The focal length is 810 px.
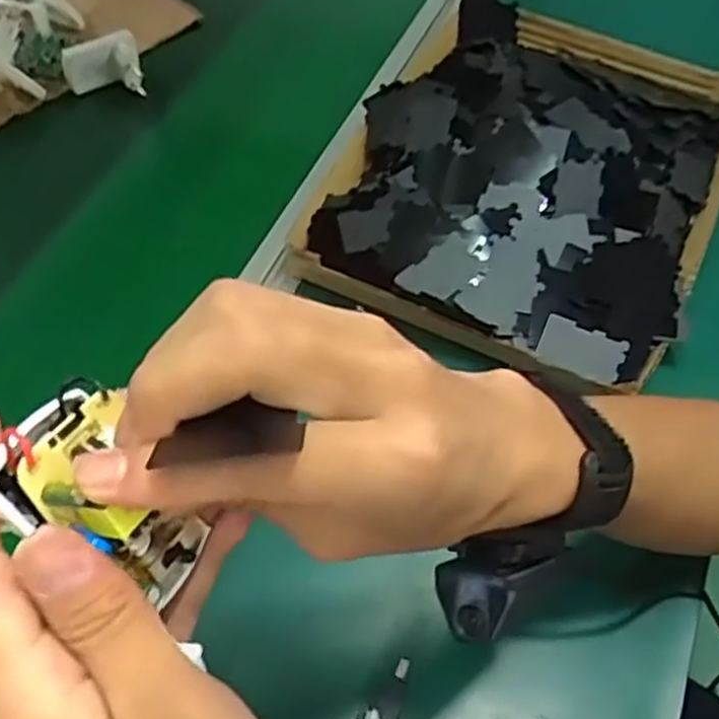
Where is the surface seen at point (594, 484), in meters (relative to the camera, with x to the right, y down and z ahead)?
(0.083, 0.044, 0.281)

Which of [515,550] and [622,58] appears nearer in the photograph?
[515,550]

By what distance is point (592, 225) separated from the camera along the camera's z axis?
21.83 inches

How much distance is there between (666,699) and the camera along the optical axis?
1.354 ft

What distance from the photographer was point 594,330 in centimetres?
51.5

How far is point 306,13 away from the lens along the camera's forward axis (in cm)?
107.3

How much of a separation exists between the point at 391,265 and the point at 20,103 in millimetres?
360

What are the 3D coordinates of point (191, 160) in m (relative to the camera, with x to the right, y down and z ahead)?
(-0.210, -0.247, 1.027)

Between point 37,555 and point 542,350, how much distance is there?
0.375m

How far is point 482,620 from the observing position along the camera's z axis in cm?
29.0

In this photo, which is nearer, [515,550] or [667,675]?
[515,550]

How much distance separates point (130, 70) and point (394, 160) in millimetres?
250

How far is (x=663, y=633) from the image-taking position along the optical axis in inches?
17.02

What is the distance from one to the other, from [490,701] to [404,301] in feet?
0.807

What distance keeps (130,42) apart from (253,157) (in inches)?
13.58

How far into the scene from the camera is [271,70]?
4.135 ft

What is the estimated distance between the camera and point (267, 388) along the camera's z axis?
186mm

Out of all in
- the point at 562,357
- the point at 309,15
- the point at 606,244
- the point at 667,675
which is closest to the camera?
the point at 667,675

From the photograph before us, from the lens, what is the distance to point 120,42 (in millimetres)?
665

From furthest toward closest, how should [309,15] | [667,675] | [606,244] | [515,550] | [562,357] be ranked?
[309,15], [606,244], [562,357], [667,675], [515,550]

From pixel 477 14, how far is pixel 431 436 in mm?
605

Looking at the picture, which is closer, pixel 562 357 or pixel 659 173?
pixel 562 357

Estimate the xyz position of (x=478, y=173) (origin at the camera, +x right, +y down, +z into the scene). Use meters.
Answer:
(0.083, -0.129, 0.572)
